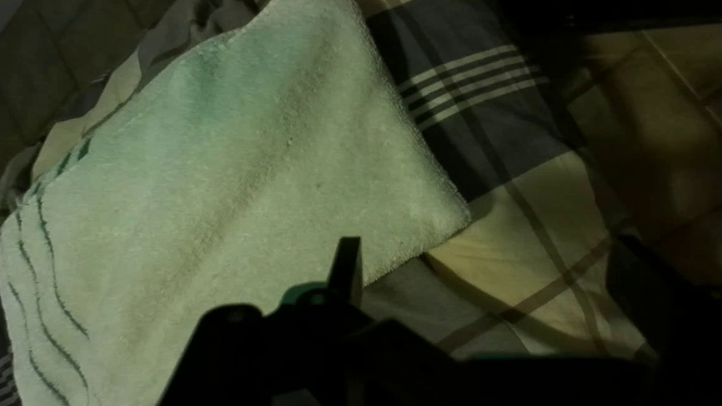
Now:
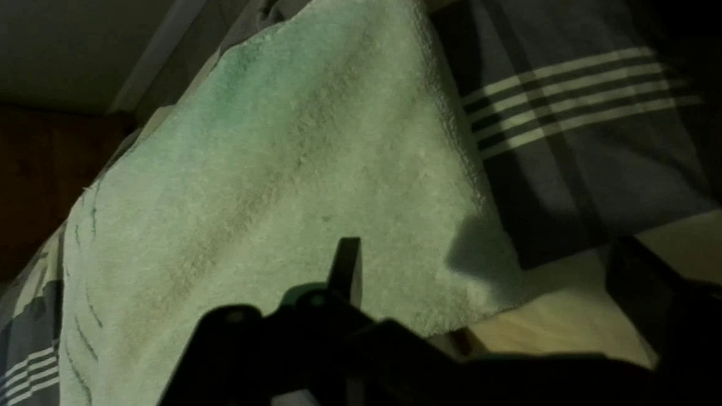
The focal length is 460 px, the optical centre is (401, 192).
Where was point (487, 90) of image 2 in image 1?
[414, 80]
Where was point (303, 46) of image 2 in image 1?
[270, 52]
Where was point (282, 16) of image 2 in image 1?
[220, 27]
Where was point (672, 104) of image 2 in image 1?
[533, 83]
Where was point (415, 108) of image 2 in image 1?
[373, 95]
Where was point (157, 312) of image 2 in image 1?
[167, 290]
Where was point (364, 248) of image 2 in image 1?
[352, 203]
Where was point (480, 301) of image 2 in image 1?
[442, 226]
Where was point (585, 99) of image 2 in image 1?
[481, 83]
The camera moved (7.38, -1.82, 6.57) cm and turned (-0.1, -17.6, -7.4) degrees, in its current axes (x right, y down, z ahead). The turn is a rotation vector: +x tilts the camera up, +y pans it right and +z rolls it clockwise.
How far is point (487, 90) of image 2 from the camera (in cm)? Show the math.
In image 1: (414, 80)
Lens distortion: small
With the camera's turn undone = (414, 80) rotated by (0.1, 17.6, 7.4) degrees = (577, 84)
Parallax in x = 577 - 487 = 90 px
Pixels from centre = 577 - 401 = 176 px
Depth = (focal length · move right - pixels from centre · move ahead) / parallax = (460 · 7.38 - 176 · 6.57) / 90 = (3394.8 - 1156.32) / 90 = 2238.48 / 90 = 24.9 cm
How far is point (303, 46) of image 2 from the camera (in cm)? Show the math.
In image 1: (270, 52)
Lens distortion: small
With the camera's turn undone = (270, 52) rotated by (0.1, 17.6, 7.4) degrees = (433, 49)
Parallax in x = 433 - 303 = 130 px
Pixels from centre = 433 - 401 = 32 px
Depth = (focal length · move right - pixels from centre · move ahead) / parallax = (460 · 7.38 - 32 · 6.57) / 130 = (3394.8 - 210.24) / 130 = 3184.56 / 130 = 24.5 cm
